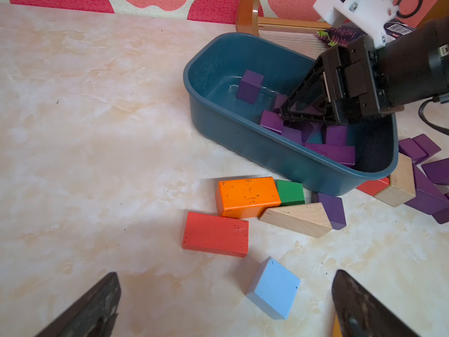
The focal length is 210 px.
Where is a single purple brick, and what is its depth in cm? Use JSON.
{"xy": [333, 208], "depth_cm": 22.6}
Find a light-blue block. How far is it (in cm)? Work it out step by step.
Location: (274, 287)
Opposite edges: (254, 279), (294, 298)
Span in the image = √((294 - 254)² + (298 - 279)²) = 44 px
Actual span ≈ 3.3 cm
Depth = focal length × actual span / span in the image = 210 × 3.3 / 44 = 15.8 cm
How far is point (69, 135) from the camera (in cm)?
24.3
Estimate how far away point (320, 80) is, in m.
0.232
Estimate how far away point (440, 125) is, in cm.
36.8
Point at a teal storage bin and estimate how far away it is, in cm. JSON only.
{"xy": [251, 147], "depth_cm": 23.3}
